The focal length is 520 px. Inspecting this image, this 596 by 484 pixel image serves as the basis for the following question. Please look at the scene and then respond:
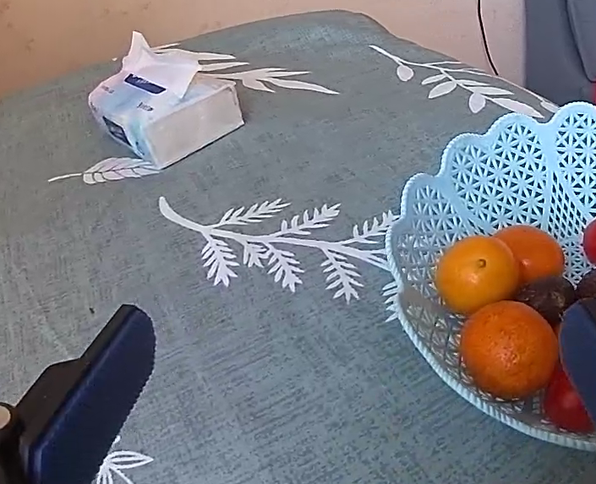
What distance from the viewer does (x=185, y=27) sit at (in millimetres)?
1143

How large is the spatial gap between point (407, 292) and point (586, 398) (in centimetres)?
12.6

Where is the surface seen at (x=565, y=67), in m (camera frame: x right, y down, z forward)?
(0.829, -0.528, 1.400)

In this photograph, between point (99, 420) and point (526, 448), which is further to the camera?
point (526, 448)

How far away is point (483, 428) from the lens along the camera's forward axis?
20.3 centimetres

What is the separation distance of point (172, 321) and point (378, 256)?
123 mm

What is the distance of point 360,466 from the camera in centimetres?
20.2

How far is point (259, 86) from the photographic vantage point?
1.658ft

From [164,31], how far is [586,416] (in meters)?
1.195

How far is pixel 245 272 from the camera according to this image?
1.003 ft

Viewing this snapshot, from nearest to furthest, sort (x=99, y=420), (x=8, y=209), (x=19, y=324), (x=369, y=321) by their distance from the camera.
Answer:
(x=99, y=420), (x=369, y=321), (x=19, y=324), (x=8, y=209)

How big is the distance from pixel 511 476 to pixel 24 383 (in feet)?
0.814

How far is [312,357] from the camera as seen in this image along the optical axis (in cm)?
25.1

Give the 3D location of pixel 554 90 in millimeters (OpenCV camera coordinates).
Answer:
(827, -473, 1482)

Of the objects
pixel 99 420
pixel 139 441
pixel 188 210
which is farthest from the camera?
pixel 188 210

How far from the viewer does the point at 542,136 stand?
0.279m

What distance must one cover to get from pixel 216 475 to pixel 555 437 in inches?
5.43

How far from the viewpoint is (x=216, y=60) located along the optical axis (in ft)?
1.834

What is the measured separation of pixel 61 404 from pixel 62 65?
1.203 meters

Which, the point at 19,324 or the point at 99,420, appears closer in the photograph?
the point at 99,420

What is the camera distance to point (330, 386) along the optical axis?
23.7 cm

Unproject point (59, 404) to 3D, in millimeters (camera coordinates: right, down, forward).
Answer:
(-41, 29, 81)

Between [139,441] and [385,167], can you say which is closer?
[139,441]
